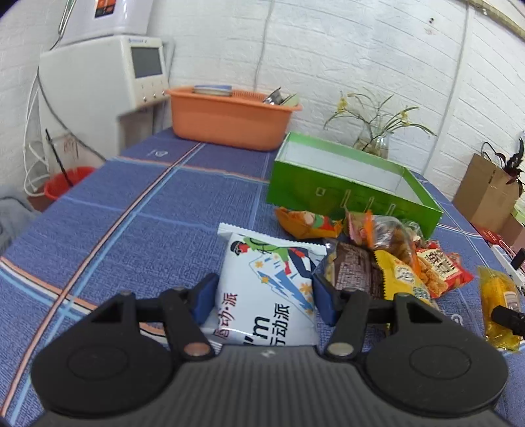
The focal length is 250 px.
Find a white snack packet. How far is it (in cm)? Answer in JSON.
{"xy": [269, 262], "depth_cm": 14.0}
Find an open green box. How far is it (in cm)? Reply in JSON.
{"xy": [345, 194], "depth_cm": 33.5}
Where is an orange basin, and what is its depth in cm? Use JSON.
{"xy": [229, 121], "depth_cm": 50.1}
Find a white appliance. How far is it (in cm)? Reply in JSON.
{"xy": [105, 72], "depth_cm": 44.2}
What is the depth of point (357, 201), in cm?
33.6
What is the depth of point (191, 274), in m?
0.23
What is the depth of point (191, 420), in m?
0.03
